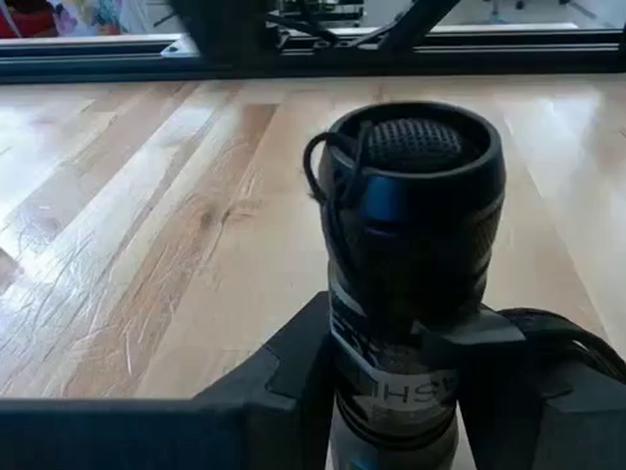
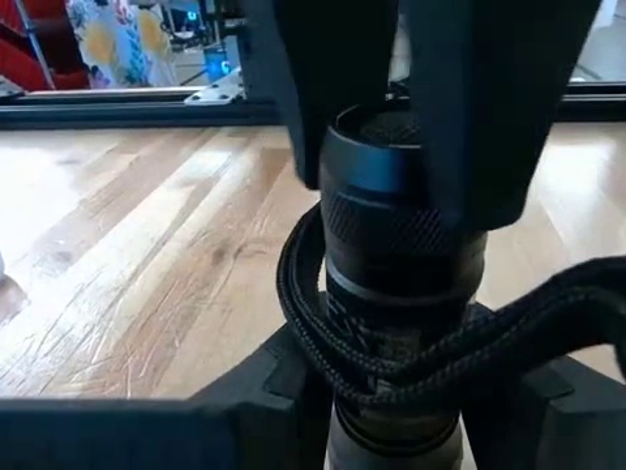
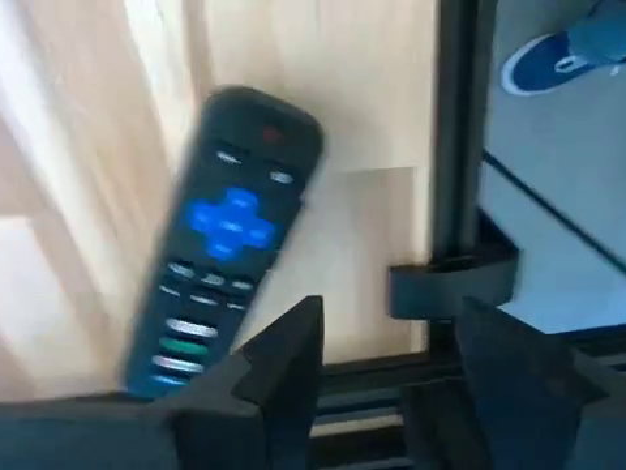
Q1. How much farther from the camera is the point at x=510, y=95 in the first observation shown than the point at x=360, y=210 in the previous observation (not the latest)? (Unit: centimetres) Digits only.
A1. 25.0

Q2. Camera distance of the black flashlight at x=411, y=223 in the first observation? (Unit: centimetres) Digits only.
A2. 6.1

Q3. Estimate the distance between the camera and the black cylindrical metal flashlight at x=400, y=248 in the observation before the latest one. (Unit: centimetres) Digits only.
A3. 6.5

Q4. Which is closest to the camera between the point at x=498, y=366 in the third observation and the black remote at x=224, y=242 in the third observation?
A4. point at x=498, y=366 in the third observation

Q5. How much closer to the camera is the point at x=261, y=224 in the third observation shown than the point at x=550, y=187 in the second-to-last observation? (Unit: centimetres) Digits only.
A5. 16.0

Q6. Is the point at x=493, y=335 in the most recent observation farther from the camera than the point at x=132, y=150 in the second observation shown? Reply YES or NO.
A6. NO.

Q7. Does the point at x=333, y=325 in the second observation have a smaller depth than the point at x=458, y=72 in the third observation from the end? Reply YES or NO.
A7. YES.

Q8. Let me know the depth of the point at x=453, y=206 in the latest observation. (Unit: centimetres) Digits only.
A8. 15.6

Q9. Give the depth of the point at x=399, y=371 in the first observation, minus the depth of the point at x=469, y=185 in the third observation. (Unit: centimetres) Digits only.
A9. -7.9

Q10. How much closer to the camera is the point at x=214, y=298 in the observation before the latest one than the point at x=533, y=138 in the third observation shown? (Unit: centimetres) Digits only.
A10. 52.2

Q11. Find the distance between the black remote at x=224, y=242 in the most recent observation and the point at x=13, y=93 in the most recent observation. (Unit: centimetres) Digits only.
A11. 8.0

